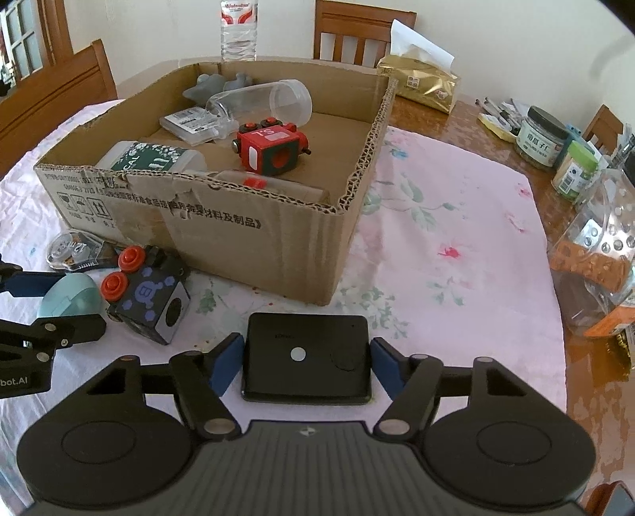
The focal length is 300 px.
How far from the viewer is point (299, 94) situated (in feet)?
0.783

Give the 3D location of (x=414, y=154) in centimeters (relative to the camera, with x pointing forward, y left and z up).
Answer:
(28.5, -11.3, 12.7)

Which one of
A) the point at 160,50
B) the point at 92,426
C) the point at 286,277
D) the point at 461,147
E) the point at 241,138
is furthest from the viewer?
the point at 160,50

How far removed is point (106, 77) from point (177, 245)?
0.667 meters

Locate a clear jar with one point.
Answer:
[262, 99]

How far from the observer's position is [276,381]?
130 mm

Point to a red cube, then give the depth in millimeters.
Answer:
(275, 151), 200 millimeters

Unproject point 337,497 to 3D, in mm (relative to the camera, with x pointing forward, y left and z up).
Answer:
(37, -5, -36)

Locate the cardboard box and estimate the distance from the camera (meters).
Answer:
(253, 238), 0.137 meters

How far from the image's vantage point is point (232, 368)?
120mm

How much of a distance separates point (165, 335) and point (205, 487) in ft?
0.420

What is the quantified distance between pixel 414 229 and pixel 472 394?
17.2 centimetres

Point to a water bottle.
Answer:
[238, 27]

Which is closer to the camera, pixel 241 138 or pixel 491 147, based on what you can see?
pixel 241 138

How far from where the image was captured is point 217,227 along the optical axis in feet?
0.454

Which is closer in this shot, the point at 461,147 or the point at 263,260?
the point at 263,260

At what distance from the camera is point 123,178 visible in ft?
0.425

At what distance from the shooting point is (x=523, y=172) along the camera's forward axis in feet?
0.985

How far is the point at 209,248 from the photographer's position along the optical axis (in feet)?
0.508

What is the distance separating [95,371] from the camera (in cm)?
14.2

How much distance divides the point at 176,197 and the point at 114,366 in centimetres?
8.6

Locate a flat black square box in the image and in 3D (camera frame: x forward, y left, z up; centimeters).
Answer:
[305,360], at (13.4, 0.2, -4.1)
